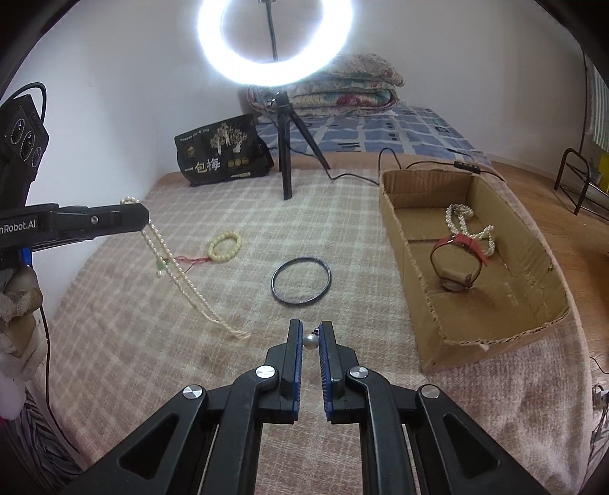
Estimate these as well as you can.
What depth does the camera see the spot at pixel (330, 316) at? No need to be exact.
Maybe 23 cm.
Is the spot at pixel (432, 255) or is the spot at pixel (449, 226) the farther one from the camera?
The spot at pixel (449, 226) is deeper.
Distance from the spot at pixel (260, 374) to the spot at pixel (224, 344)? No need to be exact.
Approximately 17 cm.
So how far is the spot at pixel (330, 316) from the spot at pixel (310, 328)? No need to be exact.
2 cm or so.
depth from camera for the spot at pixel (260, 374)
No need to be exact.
Roughly 8 cm.
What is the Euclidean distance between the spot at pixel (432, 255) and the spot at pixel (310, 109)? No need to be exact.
It's about 105 cm.
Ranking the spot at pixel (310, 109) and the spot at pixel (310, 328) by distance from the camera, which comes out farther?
The spot at pixel (310, 109), it's more distant.
